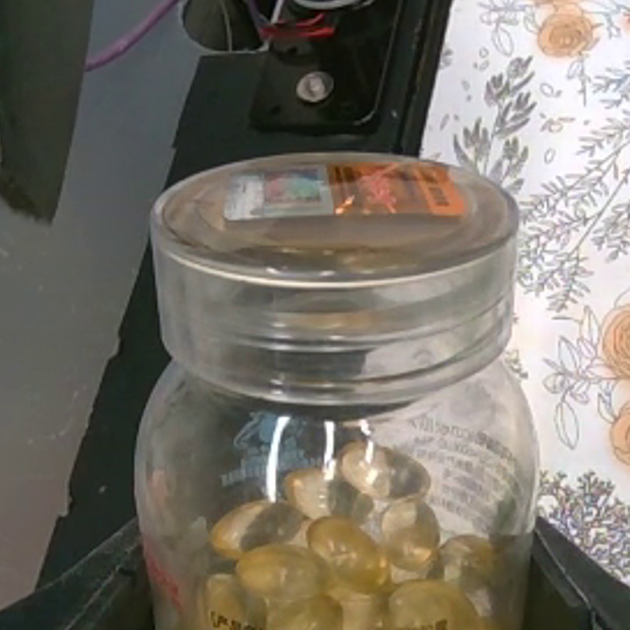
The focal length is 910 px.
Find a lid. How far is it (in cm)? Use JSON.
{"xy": [323, 281], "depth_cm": 8.5}
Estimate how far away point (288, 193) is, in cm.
9.8
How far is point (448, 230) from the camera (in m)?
0.092
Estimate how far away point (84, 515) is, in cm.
40.3
